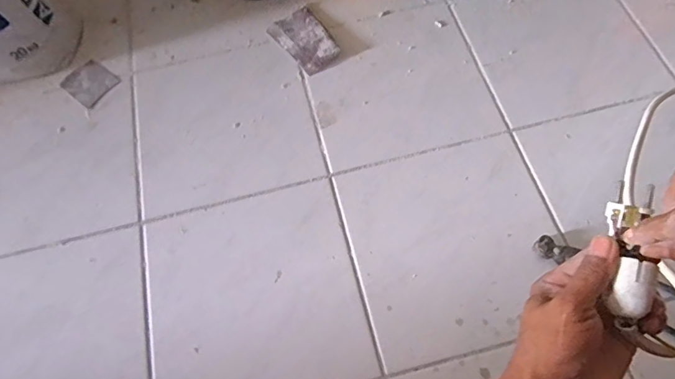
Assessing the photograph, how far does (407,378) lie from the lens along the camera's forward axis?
0.55 m

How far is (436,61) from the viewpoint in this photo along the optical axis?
75.4 cm

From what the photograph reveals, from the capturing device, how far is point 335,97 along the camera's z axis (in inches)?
28.90

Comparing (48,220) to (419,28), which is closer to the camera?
(48,220)

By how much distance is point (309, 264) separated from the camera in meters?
0.62

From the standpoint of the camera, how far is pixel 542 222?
62.3cm

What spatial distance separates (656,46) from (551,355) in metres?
0.70

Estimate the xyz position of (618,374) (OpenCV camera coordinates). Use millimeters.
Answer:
(217, 143, 328)

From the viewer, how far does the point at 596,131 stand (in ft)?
2.23

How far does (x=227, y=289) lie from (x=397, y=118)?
383 millimetres

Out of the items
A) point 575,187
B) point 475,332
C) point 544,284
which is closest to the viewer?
point 544,284

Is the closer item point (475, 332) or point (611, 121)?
point (475, 332)

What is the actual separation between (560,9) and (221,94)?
63.3cm

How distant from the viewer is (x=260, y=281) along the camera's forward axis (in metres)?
0.61

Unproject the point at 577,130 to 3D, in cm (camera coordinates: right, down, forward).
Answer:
(38.6, -9.5, 68.3)

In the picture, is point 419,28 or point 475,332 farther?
point 419,28

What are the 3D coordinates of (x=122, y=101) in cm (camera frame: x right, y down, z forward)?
(-38.5, -15.7, 76.0)

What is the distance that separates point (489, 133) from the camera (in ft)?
2.26

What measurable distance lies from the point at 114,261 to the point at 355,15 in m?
0.60

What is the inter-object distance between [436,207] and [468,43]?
33.0 cm

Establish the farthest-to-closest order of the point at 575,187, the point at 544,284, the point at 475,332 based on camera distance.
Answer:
the point at 575,187 > the point at 475,332 > the point at 544,284

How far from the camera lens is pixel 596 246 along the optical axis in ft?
1.09

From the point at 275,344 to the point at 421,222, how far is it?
0.889 feet
